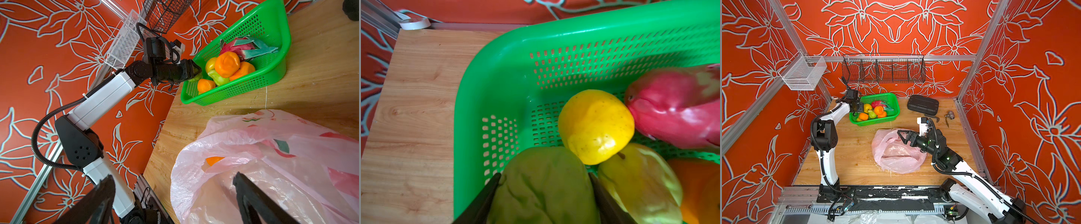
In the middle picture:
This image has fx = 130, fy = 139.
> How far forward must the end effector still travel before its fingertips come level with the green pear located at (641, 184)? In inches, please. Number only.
0.3
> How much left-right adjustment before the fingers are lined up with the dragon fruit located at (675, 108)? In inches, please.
right by 4.6
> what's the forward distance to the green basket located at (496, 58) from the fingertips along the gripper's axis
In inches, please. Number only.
2.4
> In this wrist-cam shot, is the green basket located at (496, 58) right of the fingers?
nope
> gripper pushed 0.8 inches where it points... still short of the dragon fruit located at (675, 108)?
yep
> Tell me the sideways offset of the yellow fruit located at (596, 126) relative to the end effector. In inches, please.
right by 1.9
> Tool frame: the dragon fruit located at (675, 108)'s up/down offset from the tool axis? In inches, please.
up by 1.5
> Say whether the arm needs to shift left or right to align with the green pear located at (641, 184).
right
